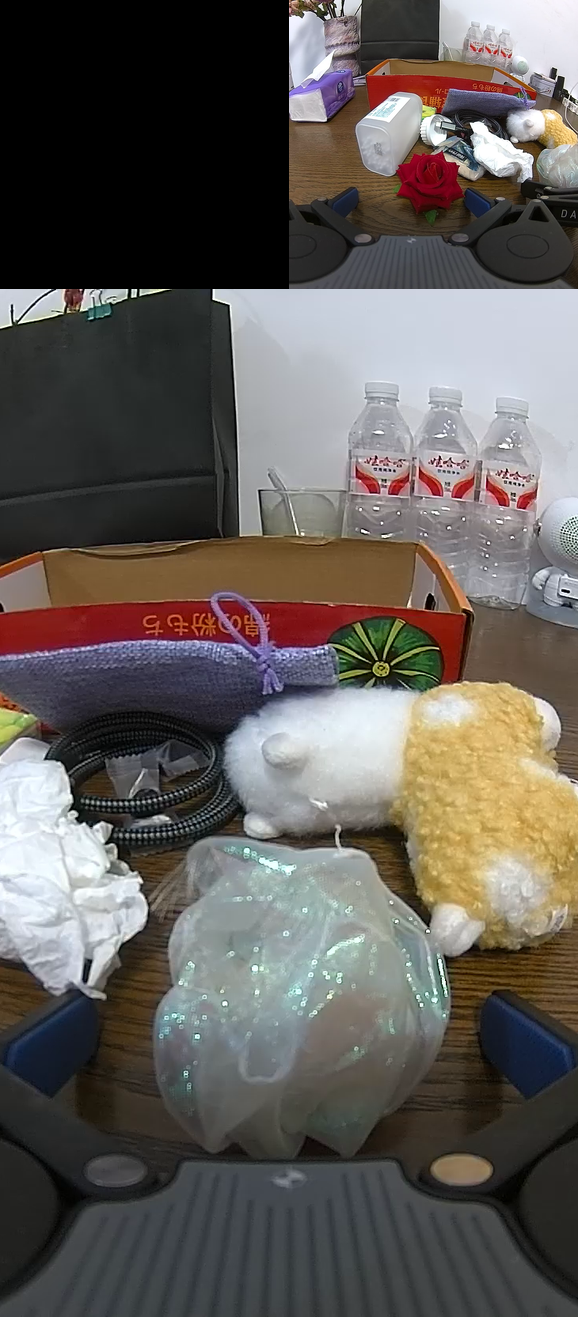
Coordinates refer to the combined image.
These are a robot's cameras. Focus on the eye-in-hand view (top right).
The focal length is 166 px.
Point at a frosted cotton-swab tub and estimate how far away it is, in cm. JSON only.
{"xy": [388, 131], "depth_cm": 14.7}
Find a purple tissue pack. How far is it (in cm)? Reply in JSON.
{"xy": [321, 98], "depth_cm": 24.6}
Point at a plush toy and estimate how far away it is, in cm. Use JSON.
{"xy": [544, 127], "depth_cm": 21.1}
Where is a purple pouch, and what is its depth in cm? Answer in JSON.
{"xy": [482, 102], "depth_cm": 22.2}
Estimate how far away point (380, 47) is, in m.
0.46
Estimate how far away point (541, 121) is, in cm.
21.1
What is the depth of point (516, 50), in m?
0.51
